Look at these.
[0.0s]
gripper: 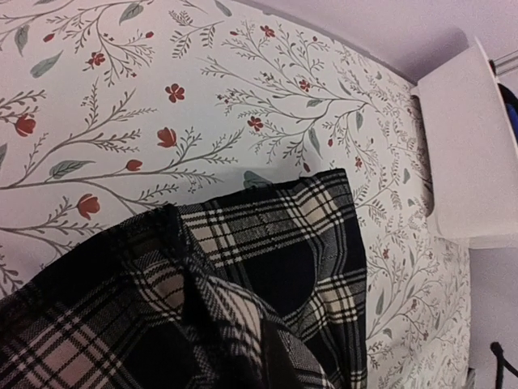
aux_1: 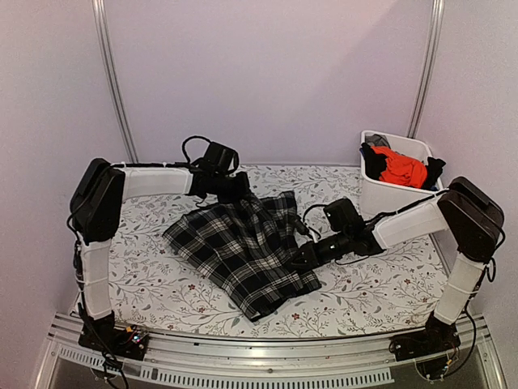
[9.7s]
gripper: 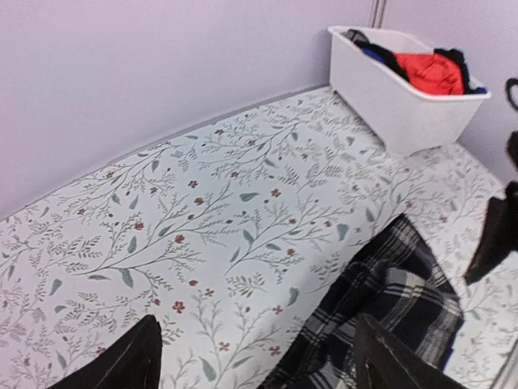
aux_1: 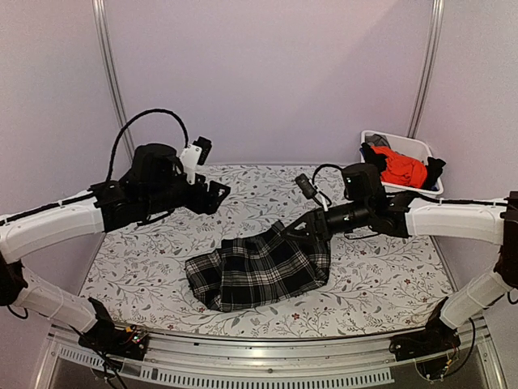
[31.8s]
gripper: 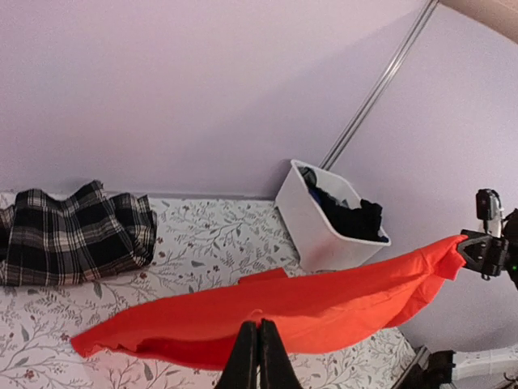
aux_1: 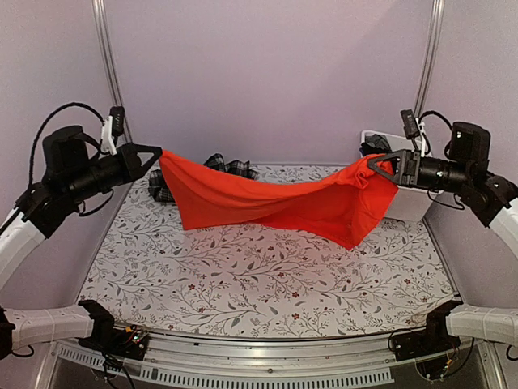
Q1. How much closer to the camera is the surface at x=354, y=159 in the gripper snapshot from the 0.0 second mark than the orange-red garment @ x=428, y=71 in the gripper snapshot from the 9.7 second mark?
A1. 15 cm

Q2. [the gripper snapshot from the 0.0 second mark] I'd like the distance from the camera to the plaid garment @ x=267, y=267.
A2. 18 cm

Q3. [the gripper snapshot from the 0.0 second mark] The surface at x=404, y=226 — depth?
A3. 33 cm

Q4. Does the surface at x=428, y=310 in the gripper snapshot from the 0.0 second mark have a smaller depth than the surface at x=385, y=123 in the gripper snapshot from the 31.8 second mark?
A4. yes

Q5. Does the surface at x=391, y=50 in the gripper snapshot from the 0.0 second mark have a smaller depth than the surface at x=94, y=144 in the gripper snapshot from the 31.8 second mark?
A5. yes

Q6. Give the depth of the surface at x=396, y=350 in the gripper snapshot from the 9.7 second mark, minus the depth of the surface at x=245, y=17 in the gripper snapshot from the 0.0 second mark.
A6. -20 cm

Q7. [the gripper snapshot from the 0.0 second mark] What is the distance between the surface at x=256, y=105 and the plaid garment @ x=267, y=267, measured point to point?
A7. 14 cm

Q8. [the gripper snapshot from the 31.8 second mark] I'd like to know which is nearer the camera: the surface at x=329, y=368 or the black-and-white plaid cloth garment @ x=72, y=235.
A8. the black-and-white plaid cloth garment @ x=72, y=235

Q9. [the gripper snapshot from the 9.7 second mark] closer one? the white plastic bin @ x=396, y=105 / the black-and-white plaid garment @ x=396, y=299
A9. the black-and-white plaid garment

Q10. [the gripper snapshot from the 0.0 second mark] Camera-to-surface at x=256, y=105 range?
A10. 24 cm

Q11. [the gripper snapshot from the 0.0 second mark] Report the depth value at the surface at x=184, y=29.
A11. 22 cm

